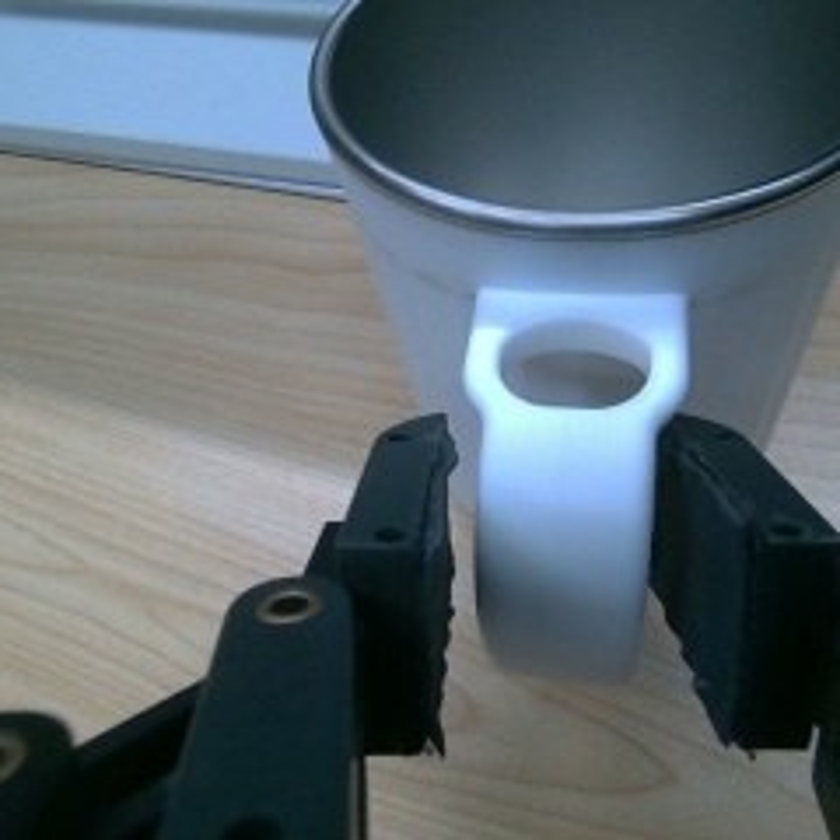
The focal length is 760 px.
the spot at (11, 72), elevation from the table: 15 millimetres.
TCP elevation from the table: 67 millimetres.
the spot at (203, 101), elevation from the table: 15 millimetres.
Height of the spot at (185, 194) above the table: 0 millimetres.
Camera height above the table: 163 millimetres.
